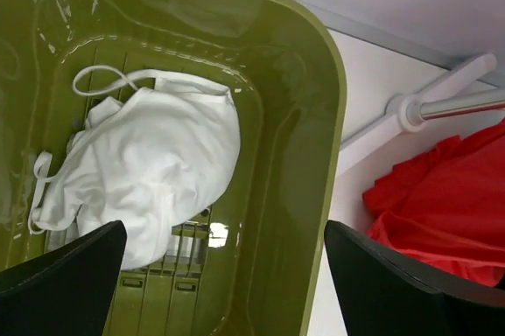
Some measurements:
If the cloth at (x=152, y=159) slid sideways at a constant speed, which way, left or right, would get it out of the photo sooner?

Left

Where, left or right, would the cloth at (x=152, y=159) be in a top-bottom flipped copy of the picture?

Left

